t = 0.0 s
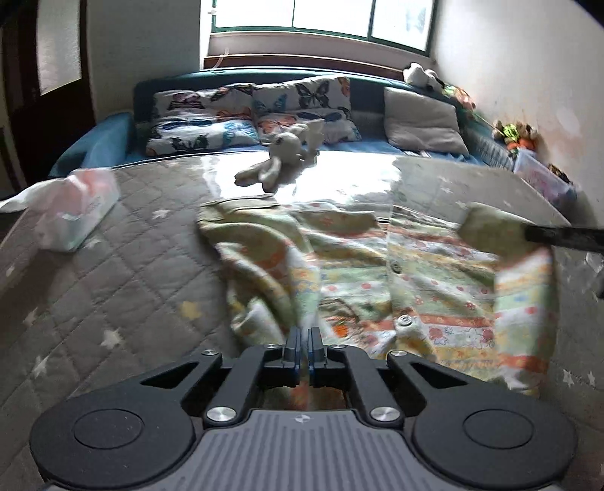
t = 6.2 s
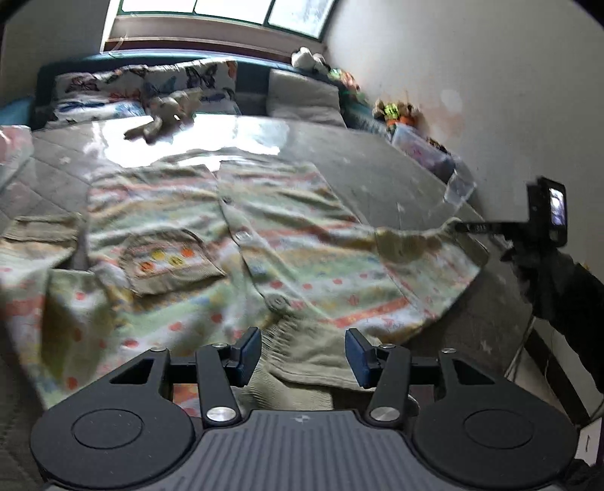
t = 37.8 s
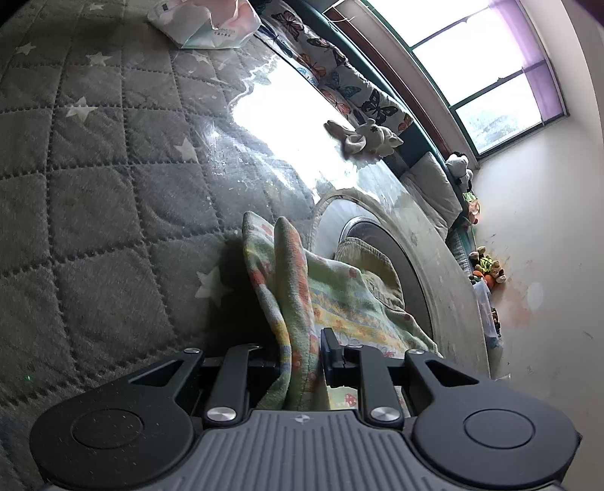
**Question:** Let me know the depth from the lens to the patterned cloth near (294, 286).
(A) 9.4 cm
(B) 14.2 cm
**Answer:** B

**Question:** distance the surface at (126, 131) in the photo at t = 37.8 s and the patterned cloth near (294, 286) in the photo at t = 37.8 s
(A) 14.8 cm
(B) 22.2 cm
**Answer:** A

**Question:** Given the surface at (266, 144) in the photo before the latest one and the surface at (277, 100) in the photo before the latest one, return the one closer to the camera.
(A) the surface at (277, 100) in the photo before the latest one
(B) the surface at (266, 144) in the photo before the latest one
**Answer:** B

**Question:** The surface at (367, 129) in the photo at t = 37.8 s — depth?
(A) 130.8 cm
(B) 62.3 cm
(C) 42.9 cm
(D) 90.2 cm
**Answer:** C

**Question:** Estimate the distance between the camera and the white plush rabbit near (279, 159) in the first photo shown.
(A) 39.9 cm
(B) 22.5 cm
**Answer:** A

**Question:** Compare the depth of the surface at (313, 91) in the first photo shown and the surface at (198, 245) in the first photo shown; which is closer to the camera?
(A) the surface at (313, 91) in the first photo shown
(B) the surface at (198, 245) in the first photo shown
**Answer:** B

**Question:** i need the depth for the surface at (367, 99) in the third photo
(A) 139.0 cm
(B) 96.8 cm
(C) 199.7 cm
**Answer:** A

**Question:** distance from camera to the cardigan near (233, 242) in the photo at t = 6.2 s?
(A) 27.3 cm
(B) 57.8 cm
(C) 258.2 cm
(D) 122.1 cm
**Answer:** A

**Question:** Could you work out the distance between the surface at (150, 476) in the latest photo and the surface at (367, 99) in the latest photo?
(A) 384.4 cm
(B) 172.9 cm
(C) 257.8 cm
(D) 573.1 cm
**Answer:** B

